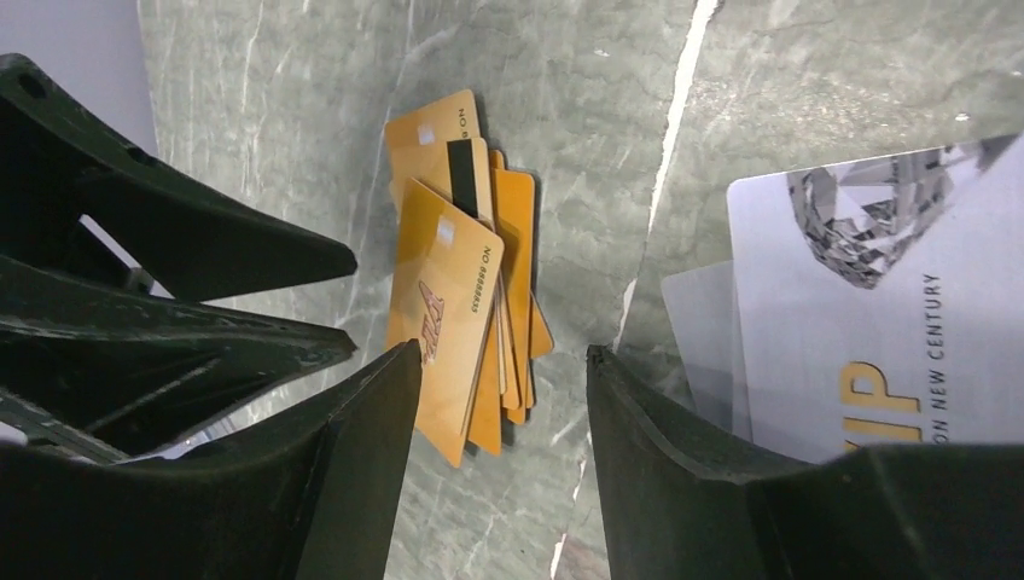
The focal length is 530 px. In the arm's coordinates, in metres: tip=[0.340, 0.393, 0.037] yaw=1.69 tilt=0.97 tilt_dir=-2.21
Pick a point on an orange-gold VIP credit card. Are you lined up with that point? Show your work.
Orange-gold VIP credit card: pixel (449, 253)
Spot straight below the gripper: (551, 336)
Offset right in the picture: about -0.043 m
Offset up in the picture: about 0.021 m
Picture right, in the arm's axes = (cos(yaw), sin(yaw)) = (cos(1.69), sin(1.69)) = (-0.119, 0.993)
Picture up, in the arm's axes = (-sin(yaw), cos(yaw)) = (-0.993, -0.119)
Move = offset right * picture right + offset up * picture up = -0.043 * (-0.119, 0.993) + 0.021 * (-0.993, -0.119) = (-0.016, -0.045) m
Target = tip + move = (0.340, 0.393) + (-0.016, -0.045) = (0.324, 0.348) m
Length of the move = sqrt((-0.016)^2 + (-0.045)^2) = 0.048 m
Lined up (within 0.02 m)? 0.048 >= 0.02, so no
